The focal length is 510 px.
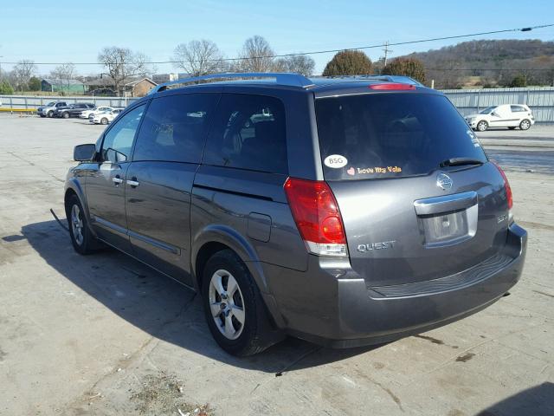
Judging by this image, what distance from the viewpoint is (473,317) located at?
4.22m

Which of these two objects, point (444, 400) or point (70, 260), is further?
point (70, 260)

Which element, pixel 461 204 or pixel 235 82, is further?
pixel 235 82

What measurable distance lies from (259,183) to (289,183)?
27cm

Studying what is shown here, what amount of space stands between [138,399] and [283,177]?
166 cm

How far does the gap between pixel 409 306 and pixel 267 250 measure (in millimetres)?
907

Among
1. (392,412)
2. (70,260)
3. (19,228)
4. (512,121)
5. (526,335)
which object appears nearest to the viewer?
(392,412)

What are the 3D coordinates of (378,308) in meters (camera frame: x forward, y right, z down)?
(2.93, 0.58, 0.57)

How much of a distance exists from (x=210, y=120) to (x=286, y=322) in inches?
66.1

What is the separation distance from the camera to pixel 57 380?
3.45 meters

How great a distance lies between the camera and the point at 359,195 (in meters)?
2.98

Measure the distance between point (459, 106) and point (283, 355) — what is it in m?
40.2

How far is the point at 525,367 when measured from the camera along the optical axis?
11.3ft

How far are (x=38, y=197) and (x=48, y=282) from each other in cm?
542

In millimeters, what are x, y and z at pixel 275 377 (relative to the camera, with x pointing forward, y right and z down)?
(3418, -9, 1130)

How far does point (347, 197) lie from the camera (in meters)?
2.96

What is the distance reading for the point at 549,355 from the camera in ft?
11.8

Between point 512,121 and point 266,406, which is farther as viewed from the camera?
point 512,121

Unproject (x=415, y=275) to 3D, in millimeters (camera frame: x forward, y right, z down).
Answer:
(3104, 837, 407)

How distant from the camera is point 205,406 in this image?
10.2 feet

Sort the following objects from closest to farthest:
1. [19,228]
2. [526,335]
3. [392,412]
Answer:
[392,412] < [526,335] < [19,228]

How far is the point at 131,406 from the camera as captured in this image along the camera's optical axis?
10.3 feet

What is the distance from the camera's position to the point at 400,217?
304 centimetres
